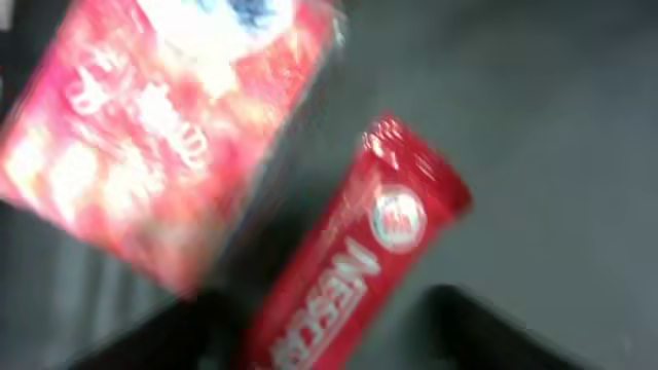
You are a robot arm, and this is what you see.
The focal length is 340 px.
1. Tell me the distance from the viewpoint to the red-pink box seen at x=165, y=122. Report lengths in cm. Leave out the unit.
7.2
2. Left of the end effector or right of it, where's the red-pink box seen at x=165, y=122?
left
3. Work out how far the red Nescafe sachet seen at x=354, y=268 is from the camera's viewpoint. Report lengths in cm. Leave out the unit.
7.6
4. what's the in-plane offset to the red Nescafe sachet seen at x=354, y=268 from the tool tip's line
Report lengths in cm.
0.6 to the right; 2.2 up
